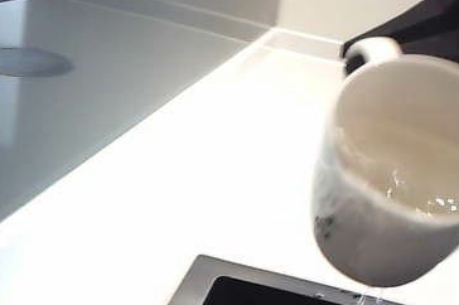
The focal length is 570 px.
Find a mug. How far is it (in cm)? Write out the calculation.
Location: (414, 172)
Endpoints: (390, 286), (445, 59)
Size in pixels = sqrt((445 - 390)^2 + (286 - 59)^2) = 234 px
Real size: about 11.7 cm
Depth = focal length * real size / size in pixels = 570 * 11.7 / 234 = 28.5 cm
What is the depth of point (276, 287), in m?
0.468
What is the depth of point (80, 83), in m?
0.489
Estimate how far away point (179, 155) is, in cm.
71.0
